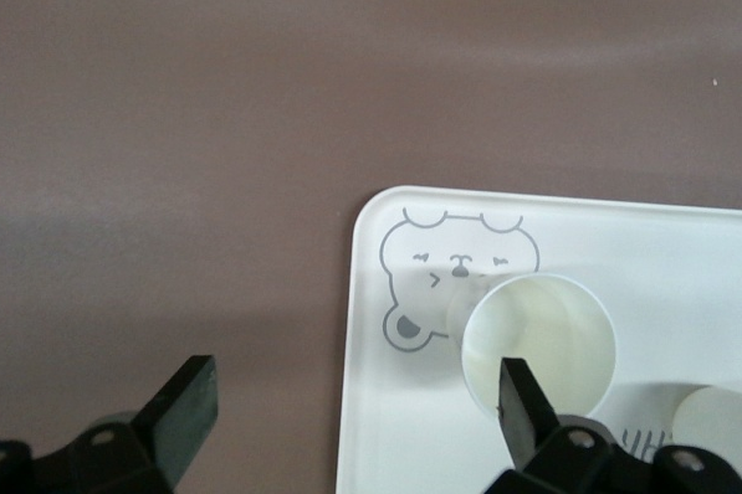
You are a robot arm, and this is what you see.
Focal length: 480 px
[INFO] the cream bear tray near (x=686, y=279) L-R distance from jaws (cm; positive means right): 21.0
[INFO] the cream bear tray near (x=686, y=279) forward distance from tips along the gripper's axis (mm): 156
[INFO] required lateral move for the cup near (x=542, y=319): right
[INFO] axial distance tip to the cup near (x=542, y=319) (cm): 13.8
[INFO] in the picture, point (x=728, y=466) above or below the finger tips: below
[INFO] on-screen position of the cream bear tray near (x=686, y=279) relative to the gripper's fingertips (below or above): above
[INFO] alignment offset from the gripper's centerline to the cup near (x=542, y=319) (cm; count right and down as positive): (10.8, 2.5)
